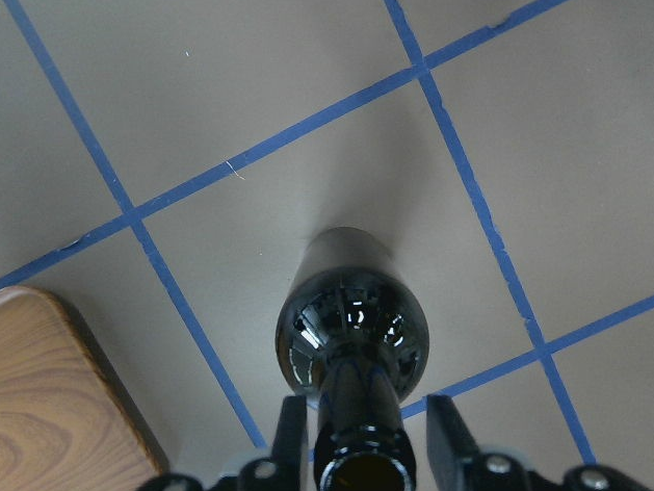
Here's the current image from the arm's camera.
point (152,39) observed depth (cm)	34.3
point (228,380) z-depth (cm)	39.1
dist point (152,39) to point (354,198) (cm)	18.3
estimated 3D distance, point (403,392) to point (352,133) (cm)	20.5
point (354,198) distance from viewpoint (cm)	36.0
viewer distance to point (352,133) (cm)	35.1
